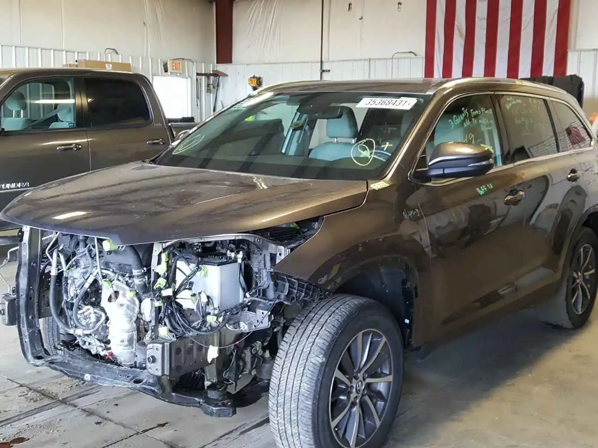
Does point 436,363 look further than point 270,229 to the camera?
Yes

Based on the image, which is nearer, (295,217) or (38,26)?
(295,217)

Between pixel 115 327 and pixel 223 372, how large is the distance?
0.45 meters

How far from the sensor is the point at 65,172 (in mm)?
6384

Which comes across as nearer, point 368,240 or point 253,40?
point 368,240

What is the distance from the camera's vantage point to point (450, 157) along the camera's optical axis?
2.93 meters

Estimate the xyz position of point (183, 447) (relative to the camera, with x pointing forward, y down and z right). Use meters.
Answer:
(3.11, 1.00, -0.52)

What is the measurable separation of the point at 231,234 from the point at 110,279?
614 millimetres

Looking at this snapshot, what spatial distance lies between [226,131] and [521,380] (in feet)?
7.08

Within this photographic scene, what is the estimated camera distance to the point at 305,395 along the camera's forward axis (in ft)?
8.52

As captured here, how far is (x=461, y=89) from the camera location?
348 centimetres

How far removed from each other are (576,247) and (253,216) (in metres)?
2.70

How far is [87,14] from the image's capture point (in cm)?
1304

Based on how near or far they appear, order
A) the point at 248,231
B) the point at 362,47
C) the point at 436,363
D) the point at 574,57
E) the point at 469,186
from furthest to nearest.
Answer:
the point at 362,47, the point at 574,57, the point at 436,363, the point at 469,186, the point at 248,231

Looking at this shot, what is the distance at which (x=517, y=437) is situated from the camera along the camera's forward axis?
3251 mm

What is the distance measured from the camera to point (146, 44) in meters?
14.1

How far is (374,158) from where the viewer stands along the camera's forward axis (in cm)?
313

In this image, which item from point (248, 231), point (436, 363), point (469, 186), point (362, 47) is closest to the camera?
point (248, 231)

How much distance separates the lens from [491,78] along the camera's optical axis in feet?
12.4

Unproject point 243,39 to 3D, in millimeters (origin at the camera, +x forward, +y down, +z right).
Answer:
(15450, -4060, -1215)

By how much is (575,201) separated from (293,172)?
2028mm

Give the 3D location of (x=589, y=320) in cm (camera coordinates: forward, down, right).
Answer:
(502, 70, 209)

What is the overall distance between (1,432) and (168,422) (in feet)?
2.50
